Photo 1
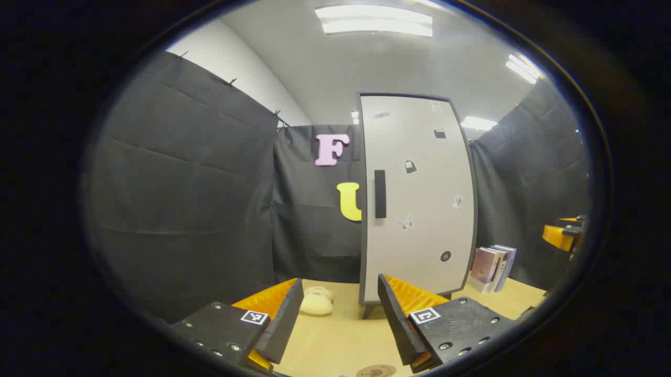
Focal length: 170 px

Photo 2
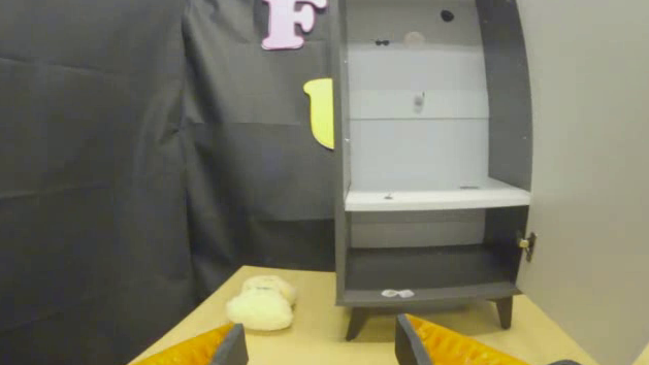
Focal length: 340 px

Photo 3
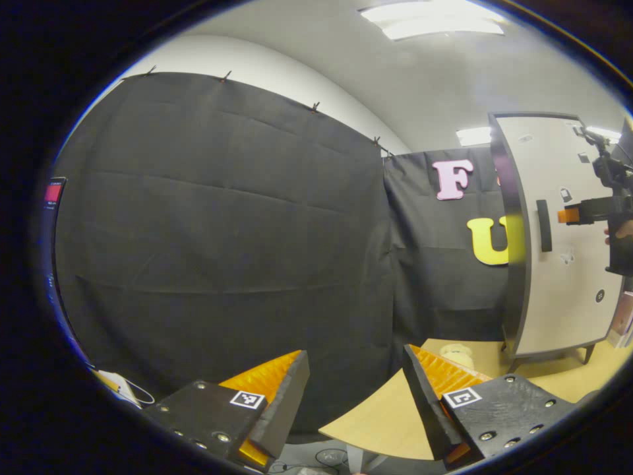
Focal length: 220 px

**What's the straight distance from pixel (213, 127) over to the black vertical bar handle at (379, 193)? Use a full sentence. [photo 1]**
The distance of pixel (213, 127) from the black vertical bar handle at (379, 193) is about 38.8 in.

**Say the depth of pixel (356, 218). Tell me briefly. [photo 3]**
The depth of pixel (356, 218) is 44.2 in.

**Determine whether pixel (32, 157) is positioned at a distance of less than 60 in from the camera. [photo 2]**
yep

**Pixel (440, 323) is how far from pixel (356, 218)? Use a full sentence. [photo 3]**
A string stretched from pixel (356, 218) to pixel (440, 323) would measure 33.6 in.

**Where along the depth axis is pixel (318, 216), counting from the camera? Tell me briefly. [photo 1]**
The camera is separated from pixel (318, 216) by 46.3 in.

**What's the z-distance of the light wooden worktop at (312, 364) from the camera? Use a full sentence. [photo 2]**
The camera is separated from the light wooden worktop at (312, 364) by 21.0 in.

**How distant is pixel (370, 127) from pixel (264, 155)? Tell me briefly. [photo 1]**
The 3D distance between pixel (264, 155) and pixel (370, 127) comes to 39.5 in.

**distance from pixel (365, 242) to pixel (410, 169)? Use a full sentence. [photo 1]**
The direct distance between pixel (365, 242) and pixel (410, 169) works out to 10.3 in.

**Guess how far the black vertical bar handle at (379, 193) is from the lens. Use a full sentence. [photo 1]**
The photo places the black vertical bar handle at (379, 193) at a depth of 17.0 in.

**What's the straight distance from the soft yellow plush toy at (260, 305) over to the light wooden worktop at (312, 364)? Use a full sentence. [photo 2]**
The straight-line distance between the soft yellow plush toy at (260, 305) and the light wooden worktop at (312, 364) is 7.1 in.

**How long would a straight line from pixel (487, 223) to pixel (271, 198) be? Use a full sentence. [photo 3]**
Measured in 3D, the distance from pixel (487, 223) to pixel (271, 198) is 47.1 in.

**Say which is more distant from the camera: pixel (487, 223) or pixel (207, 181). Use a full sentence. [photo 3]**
Looking at pixel (487, 223) and pixel (207, 181), the one further back is pixel (487, 223).

